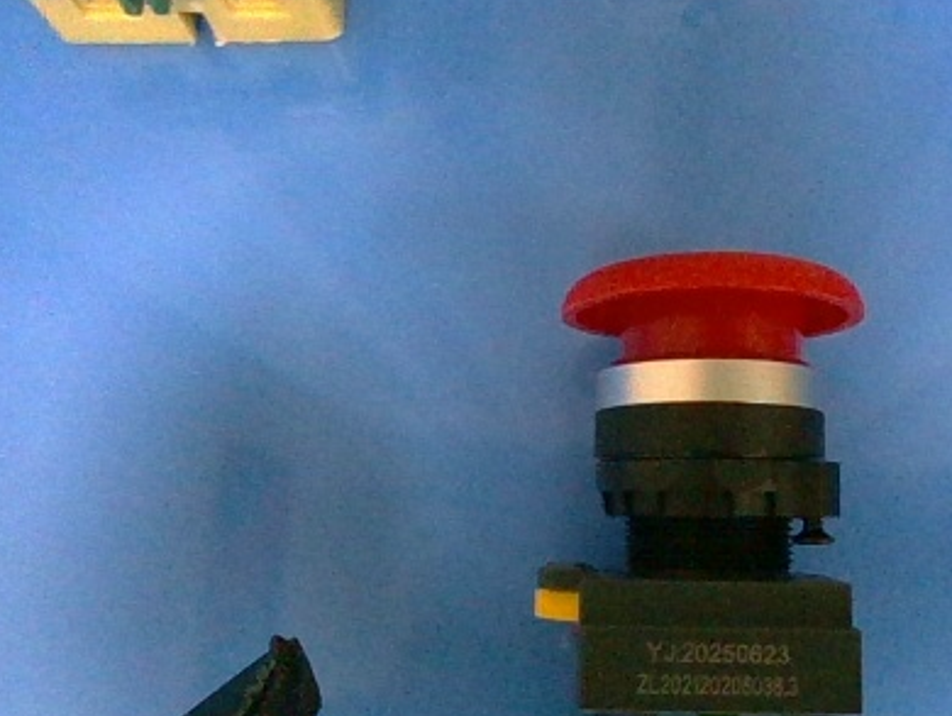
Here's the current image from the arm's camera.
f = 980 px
In the approach direction, what's the distance between the fingertips and the button located at (716,587)? Give it in inches. Tell me briefly.
0.3 in ahead.
